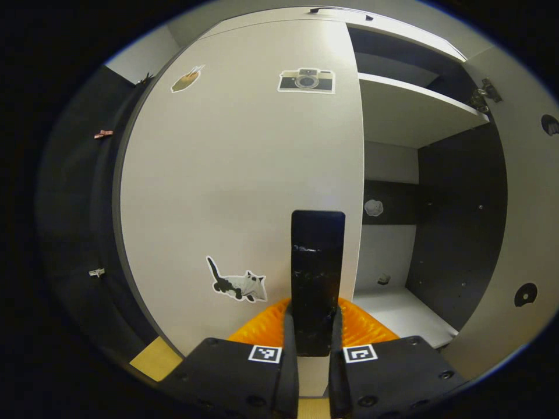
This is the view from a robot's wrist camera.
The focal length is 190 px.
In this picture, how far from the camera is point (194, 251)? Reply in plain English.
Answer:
The camera sees point (194, 251) at a depth of 15.1 centimetres.
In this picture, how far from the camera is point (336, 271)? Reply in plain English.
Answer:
The camera sees point (336, 271) at a depth of 9.7 centimetres.
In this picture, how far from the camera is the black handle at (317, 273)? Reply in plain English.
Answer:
The camera sees the black handle at (317, 273) at a depth of 9.9 centimetres.
